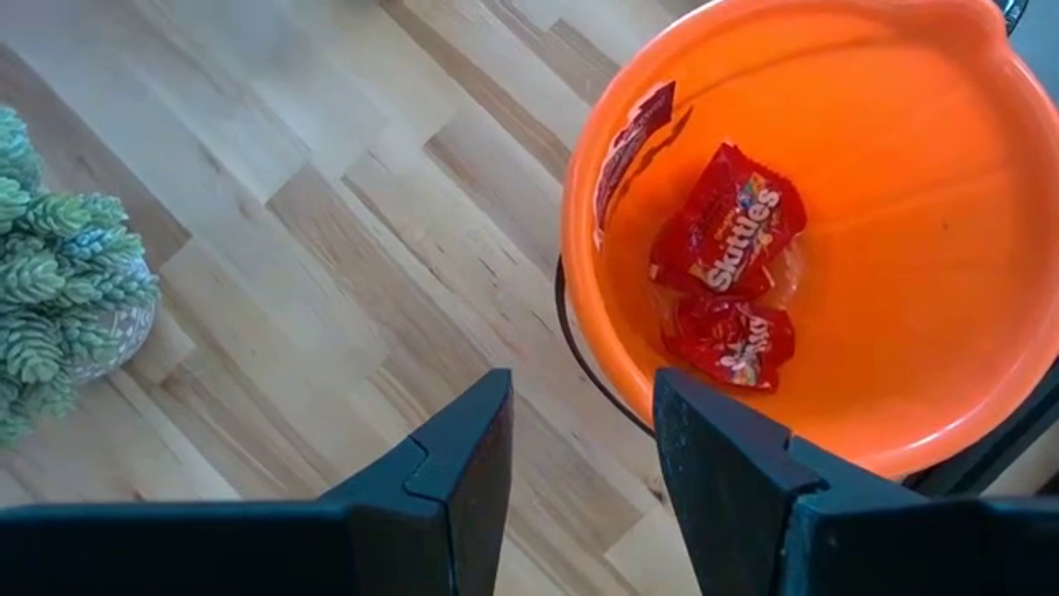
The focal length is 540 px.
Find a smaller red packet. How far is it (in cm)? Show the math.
Position in the image: (733, 333)
Endpoints: (674, 324), (788, 357)
Span in pixels = sqrt((788 - 674)**2 + (357 - 324)**2) = 119 px
Physical span ~ 5.9 cm
Depth = focal length * physical span / span in pixels = 540 * 5.9 / 119 = 26.8 cm
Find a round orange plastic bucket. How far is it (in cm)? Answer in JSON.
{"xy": [877, 96], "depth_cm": 20.4}
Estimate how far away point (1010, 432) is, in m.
0.285
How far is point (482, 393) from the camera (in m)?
0.092
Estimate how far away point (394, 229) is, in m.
0.317
